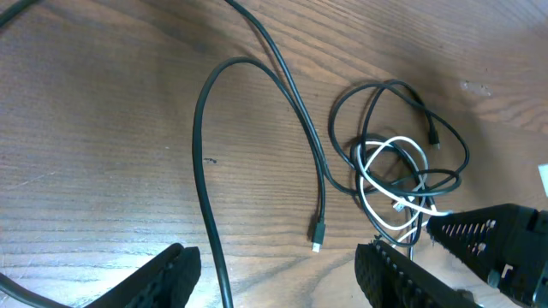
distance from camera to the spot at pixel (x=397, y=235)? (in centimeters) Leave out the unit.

33.7

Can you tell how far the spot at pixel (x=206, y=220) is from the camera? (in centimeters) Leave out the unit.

23.2

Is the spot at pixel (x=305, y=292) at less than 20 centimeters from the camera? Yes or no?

no

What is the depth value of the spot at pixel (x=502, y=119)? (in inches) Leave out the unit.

18.3

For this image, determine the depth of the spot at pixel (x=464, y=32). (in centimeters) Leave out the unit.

42.1

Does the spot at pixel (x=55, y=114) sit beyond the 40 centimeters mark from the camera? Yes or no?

no

